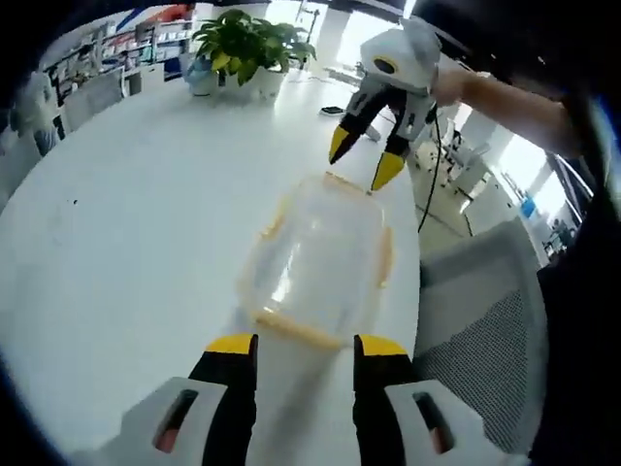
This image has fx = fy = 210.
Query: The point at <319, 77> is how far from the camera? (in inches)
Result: 48 inches
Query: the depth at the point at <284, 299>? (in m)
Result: 0.21 meters
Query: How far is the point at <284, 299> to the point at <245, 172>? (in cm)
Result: 22 centimeters
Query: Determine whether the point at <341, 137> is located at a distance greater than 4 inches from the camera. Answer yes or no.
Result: Yes
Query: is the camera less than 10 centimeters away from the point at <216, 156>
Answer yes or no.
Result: No
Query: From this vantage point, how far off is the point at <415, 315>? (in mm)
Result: 244 millimeters
